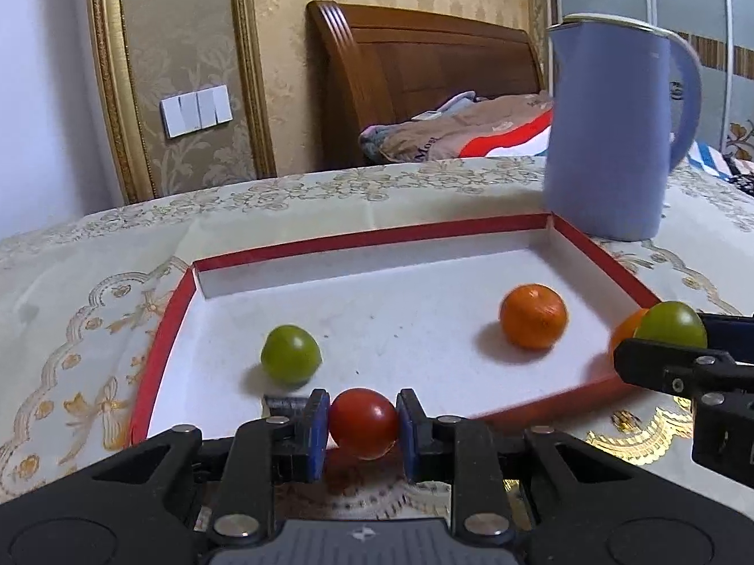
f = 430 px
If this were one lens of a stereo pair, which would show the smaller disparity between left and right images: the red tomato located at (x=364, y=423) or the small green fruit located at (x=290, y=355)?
the small green fruit
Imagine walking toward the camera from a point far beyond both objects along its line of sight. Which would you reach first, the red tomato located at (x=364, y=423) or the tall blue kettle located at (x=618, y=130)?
the tall blue kettle
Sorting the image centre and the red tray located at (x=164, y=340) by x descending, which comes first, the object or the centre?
the centre
